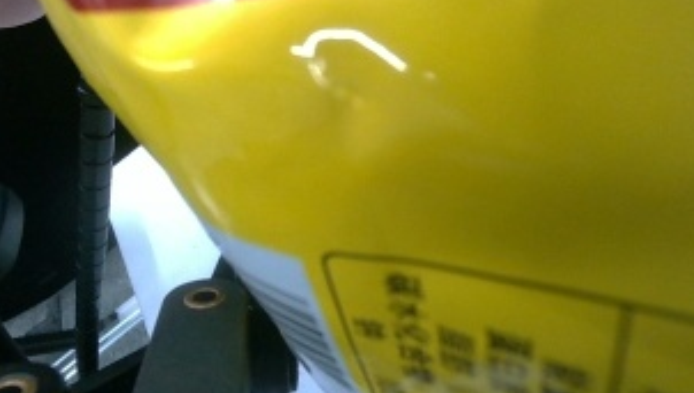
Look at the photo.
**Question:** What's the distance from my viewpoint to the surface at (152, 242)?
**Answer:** Its depth is about 33.0 centimetres.

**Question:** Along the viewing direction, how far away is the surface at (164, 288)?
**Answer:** Somewhere near 29.9 centimetres.

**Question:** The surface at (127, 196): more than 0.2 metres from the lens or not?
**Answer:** yep

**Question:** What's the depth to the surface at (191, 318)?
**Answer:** I'd estimate 8.4 centimetres.

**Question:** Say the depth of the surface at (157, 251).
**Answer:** Roughly 32.3 centimetres.

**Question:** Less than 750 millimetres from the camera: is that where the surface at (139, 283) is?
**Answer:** yep

